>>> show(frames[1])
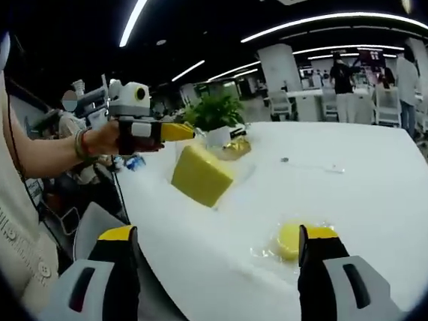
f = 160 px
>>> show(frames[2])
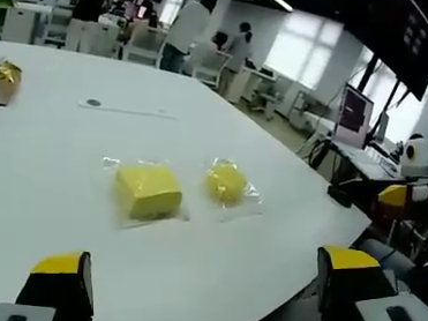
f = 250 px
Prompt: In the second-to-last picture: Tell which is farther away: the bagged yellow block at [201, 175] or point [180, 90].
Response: My answer is point [180, 90].

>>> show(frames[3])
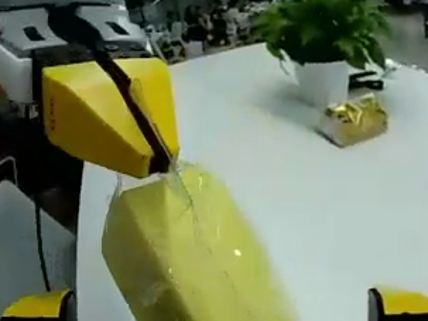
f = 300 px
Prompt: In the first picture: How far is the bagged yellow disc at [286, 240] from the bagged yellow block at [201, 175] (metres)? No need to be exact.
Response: My estimate is 0.21 m.

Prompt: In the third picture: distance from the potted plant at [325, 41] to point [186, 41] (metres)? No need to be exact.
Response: About 5.22 m apart.

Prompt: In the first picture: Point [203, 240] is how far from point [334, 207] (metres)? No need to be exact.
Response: roughly 0.35 m

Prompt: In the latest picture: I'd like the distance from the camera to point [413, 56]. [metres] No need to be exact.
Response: 3.53 m from the camera.

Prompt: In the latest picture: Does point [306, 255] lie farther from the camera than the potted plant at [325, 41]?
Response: no

